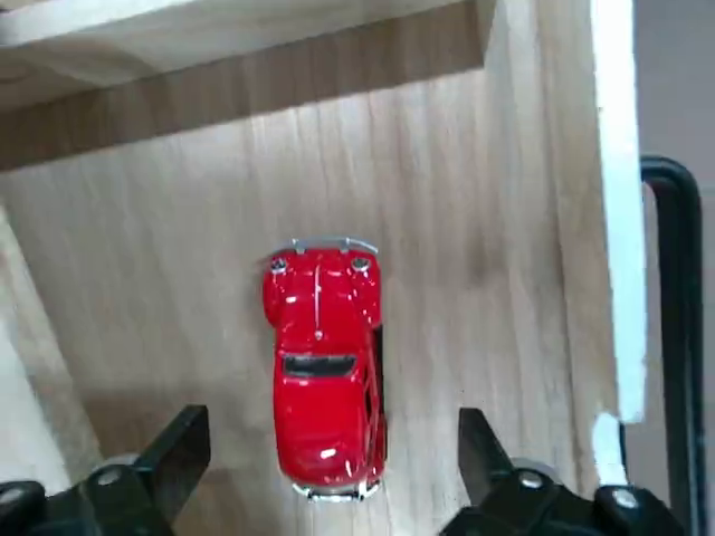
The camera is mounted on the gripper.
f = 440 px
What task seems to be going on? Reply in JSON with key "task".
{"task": "picking up or placing an object in a wooden drawer"}
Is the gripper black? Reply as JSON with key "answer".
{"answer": "yes"}
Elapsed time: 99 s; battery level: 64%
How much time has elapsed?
99 s
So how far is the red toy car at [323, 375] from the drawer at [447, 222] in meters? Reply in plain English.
0.074 m
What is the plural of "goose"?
Geese
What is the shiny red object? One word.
Car
